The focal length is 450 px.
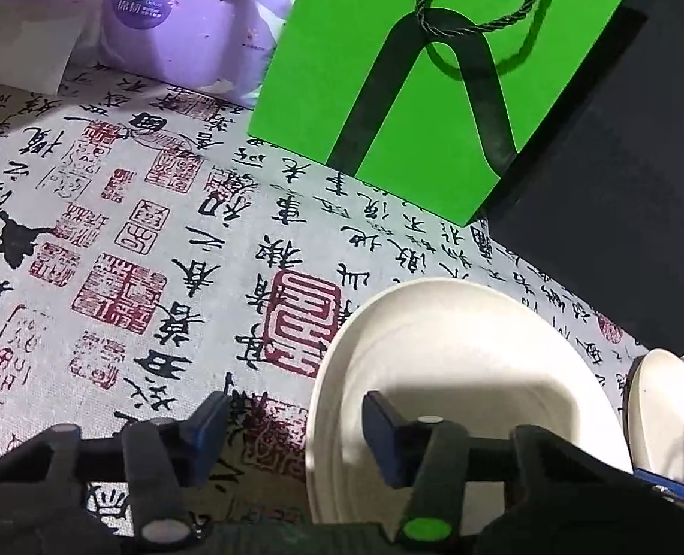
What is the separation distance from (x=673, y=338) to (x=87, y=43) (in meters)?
0.571

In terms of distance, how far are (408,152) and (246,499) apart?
0.237 m

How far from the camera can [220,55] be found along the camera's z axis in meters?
0.279

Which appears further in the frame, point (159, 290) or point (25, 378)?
point (159, 290)

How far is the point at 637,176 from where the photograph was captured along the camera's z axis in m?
0.273

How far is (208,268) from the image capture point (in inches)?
8.33

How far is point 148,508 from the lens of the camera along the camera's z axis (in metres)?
0.060

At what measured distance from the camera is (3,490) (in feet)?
0.171

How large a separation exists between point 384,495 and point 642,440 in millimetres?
215

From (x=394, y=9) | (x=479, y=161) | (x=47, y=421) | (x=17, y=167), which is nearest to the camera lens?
(x=47, y=421)

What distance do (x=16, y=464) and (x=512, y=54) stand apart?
302 millimetres

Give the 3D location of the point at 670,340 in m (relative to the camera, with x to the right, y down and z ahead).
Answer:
(0.327, 0.058, 0.351)

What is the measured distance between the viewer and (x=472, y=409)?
0.224m

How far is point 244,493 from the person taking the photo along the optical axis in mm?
152

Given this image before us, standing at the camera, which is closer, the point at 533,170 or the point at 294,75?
the point at 294,75

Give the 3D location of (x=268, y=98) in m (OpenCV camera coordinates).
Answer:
(-0.046, -0.119, 0.278)

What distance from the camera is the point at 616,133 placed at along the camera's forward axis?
0.855ft

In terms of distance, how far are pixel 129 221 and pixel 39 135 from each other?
9.6 centimetres

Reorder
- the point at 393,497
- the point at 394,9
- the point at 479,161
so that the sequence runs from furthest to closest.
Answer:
the point at 479,161
the point at 394,9
the point at 393,497

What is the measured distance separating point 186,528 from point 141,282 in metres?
0.155

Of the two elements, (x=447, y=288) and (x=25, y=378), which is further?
(x=447, y=288)

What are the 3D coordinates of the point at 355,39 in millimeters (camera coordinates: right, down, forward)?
(11, -145, 246)

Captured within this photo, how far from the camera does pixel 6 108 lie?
21.7 centimetres
